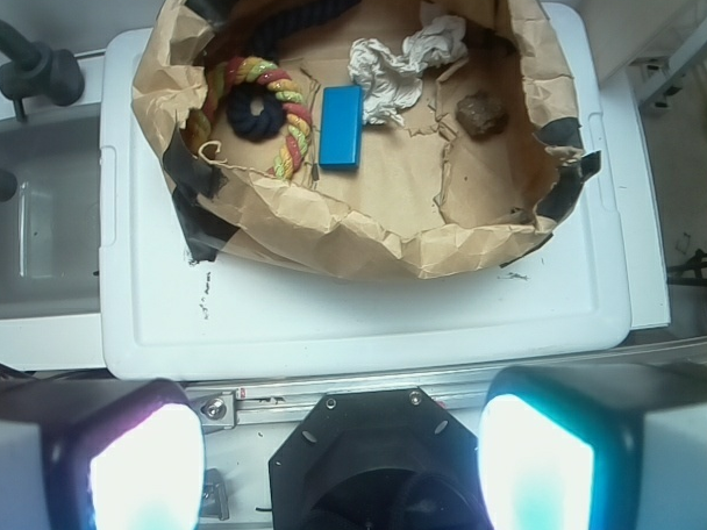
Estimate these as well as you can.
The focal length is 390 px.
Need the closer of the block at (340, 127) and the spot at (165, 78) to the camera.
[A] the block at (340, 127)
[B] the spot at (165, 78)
[B]
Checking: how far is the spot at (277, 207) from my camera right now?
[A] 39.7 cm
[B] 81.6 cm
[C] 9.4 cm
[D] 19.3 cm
[D]
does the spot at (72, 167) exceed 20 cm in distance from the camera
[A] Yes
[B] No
[A]
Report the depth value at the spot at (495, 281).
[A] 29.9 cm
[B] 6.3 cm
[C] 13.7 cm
[A]
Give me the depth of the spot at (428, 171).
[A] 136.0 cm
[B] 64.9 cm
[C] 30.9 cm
[C]
